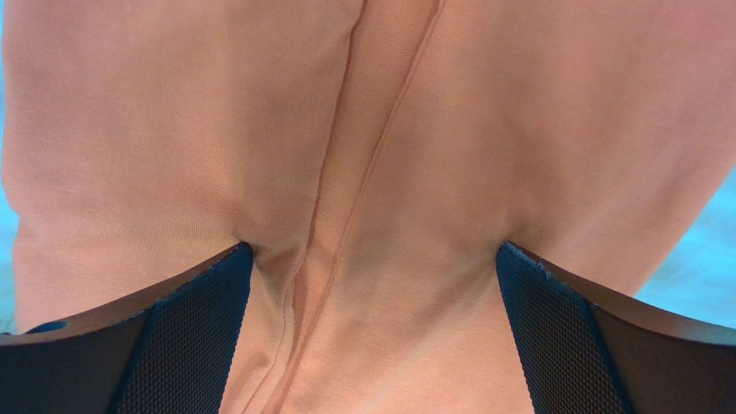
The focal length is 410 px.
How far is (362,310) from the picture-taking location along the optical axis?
6.35 inches

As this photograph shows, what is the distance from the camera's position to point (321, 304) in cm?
16.1

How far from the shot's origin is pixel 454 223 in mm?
145

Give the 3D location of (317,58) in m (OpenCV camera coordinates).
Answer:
(-0.015, -0.046, 0.126)

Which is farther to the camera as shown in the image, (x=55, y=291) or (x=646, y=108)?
(x=55, y=291)

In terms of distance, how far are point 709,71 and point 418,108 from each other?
9.3cm

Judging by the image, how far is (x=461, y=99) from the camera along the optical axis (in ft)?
0.427

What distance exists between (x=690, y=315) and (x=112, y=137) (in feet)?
0.756

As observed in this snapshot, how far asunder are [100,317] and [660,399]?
0.102m

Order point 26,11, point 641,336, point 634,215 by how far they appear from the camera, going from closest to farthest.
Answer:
point 641,336 < point 26,11 < point 634,215

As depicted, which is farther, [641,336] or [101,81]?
[101,81]

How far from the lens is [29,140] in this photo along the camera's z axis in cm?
13.9

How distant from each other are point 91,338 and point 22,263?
0.125 m

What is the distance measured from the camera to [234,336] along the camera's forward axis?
132 mm

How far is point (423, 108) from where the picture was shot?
0.132 meters

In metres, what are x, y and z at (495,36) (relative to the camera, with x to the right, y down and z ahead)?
(0.039, -0.052, 0.122)

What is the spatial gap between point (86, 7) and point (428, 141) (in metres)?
0.111

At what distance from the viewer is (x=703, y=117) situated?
131 mm

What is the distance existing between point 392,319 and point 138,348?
100 millimetres

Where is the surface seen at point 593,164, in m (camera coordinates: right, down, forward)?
(0.077, -0.015, 0.137)

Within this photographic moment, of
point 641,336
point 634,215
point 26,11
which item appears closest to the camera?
point 641,336

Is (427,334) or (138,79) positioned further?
(427,334)

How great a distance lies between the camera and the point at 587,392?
85 mm
